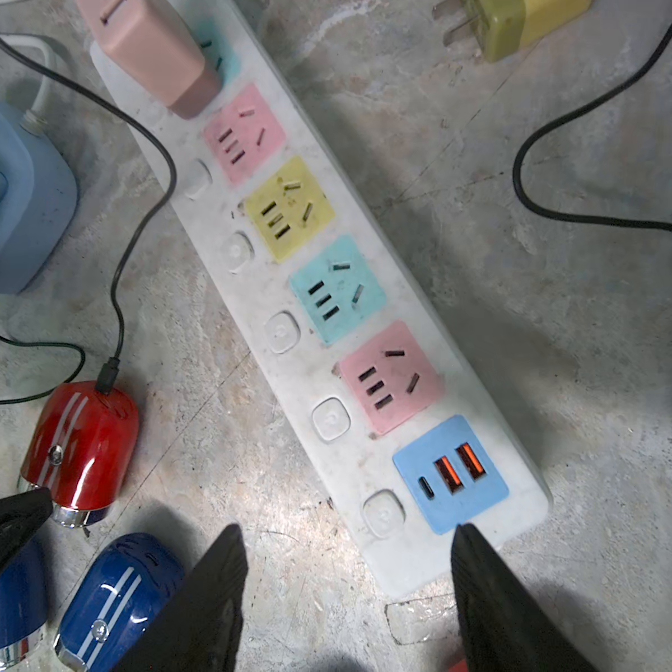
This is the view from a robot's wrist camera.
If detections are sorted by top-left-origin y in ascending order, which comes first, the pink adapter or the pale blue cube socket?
The pink adapter.
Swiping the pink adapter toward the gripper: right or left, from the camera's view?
Right.
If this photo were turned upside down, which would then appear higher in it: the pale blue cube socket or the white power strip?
The white power strip.
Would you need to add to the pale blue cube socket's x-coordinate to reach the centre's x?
Yes.
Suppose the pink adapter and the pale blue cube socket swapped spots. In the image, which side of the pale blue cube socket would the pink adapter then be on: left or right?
Left.
